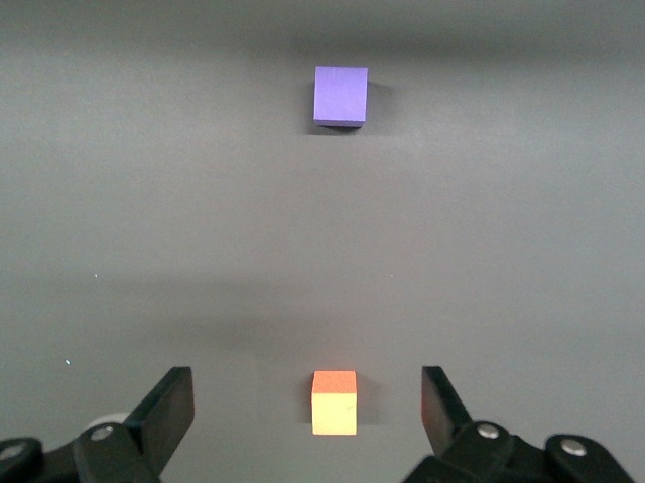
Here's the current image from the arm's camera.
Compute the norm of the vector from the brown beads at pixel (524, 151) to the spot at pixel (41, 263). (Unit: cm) I don't see any brown beads in this image.
What's the depth to the spot at pixel (357, 359), in cm? The distance from the camera to the spot at pixel (357, 359) is 57.1 centimetres.
Give me the direct distance from the spot at pixel (220, 200) to the spot at pixel (416, 238). (Unit: cm) The actual distance between the spot at pixel (220, 200) and the spot at pixel (416, 238) is close to 27.6 centimetres.
Estimate how far from the lens the orange block is. (Unit: cm) The orange block sits 52.1 centimetres from the camera.
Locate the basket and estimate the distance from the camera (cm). No basket in view, so I can't say.
